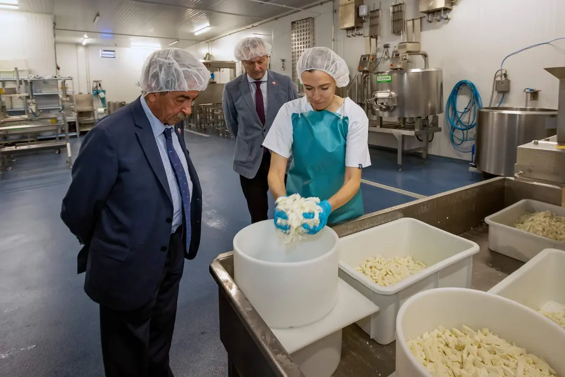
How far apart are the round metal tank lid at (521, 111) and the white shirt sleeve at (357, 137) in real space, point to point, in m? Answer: 3.00 meters.
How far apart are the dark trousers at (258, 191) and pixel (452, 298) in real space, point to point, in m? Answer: 1.46 meters.
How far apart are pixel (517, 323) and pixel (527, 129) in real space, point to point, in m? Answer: 3.02 meters.
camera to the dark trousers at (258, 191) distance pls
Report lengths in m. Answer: 2.64 meters.
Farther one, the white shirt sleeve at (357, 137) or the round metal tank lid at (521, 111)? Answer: The round metal tank lid.
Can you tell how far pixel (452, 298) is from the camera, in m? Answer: 1.38 meters.
